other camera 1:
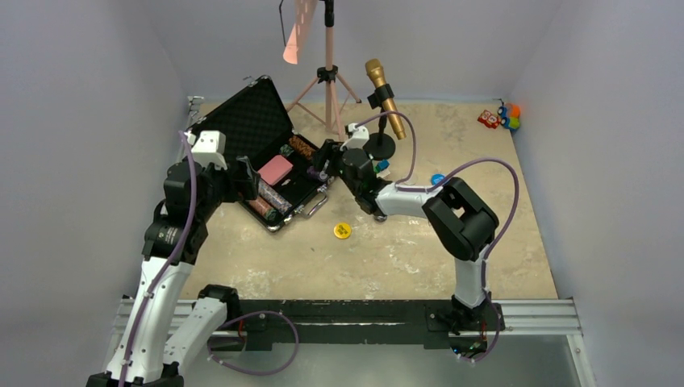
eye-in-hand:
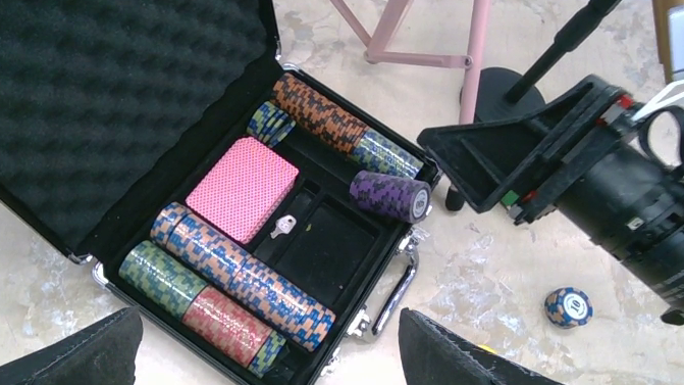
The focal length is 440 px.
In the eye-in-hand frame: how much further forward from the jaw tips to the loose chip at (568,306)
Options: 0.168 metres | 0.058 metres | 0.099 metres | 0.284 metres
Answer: 0.168 metres
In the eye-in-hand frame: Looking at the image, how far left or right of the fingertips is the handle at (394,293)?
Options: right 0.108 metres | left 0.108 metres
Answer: right 0.108 metres
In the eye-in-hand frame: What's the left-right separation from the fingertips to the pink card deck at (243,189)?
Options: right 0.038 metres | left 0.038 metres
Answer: left 0.038 metres
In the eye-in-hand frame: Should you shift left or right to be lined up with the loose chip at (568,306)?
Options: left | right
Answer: right
